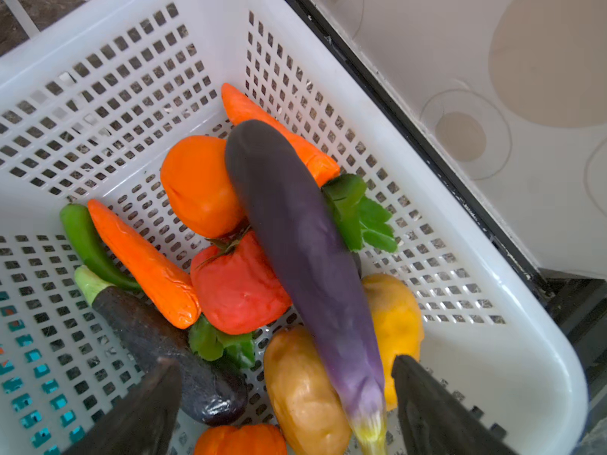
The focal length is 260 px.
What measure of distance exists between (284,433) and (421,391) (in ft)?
0.48

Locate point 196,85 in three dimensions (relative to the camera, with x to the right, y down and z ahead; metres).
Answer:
(-0.097, -0.120, 0.221)

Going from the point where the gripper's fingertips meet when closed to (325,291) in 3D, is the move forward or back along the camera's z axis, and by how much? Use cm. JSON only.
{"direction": "forward", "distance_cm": 4.0}

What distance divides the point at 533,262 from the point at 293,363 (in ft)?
1.00

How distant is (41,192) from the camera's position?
191 millimetres

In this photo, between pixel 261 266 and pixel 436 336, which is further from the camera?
pixel 436 336

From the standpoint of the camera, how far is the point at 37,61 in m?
0.14

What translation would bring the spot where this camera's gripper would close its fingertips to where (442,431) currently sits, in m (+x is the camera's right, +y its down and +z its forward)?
(0.043, -0.001, -0.026)

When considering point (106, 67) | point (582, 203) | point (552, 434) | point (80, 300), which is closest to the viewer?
point (552, 434)

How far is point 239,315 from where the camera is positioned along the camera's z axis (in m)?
0.16

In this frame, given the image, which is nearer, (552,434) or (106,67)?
(552,434)

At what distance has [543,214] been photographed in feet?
0.89

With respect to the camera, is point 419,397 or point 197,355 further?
point 197,355

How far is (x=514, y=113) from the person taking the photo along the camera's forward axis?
0.779 ft

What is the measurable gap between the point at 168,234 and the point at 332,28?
30.5 cm

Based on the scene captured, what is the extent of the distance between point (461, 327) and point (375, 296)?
0.193 feet

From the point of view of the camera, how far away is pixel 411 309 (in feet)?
0.60

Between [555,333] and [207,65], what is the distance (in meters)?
0.29

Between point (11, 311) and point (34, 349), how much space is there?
0.03 m

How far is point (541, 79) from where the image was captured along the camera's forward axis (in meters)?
0.21

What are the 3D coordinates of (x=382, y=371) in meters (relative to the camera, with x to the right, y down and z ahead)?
(0.043, 0.076, 0.146)

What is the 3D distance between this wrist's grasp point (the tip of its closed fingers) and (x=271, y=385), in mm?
101

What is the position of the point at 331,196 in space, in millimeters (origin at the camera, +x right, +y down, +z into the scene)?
(16, -18, 157)

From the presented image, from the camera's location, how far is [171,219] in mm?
232

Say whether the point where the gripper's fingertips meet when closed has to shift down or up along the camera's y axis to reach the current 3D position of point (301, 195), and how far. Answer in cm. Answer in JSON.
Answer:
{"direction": "up", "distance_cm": 6.6}

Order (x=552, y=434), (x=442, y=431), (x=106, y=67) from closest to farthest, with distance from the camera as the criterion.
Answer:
(x=442, y=431) → (x=552, y=434) → (x=106, y=67)

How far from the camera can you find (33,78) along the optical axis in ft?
0.48
